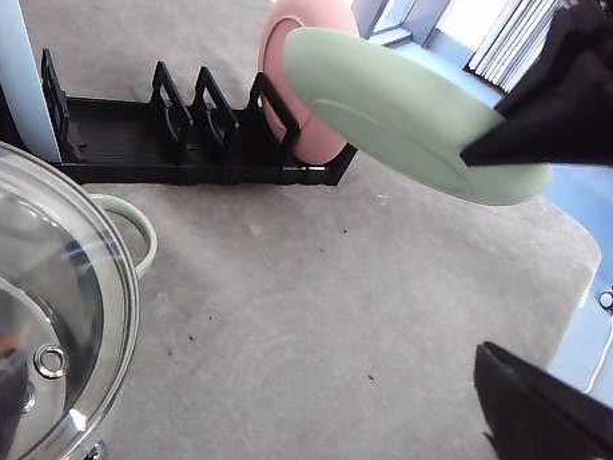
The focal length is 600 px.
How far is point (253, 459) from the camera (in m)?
0.445
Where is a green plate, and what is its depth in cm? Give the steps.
Location: (399, 112)
Edges: (285, 52), (542, 189)
Size in the image = √((542 − 285)² + (189 − 52)²) = 291 px
Physical size ≈ 17.0 cm
Distance from the camera = focal length × physical size / size in the image = 600 × 17.0 / 291 = 35.1 cm
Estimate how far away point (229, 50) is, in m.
0.902
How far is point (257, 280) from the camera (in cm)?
57.7
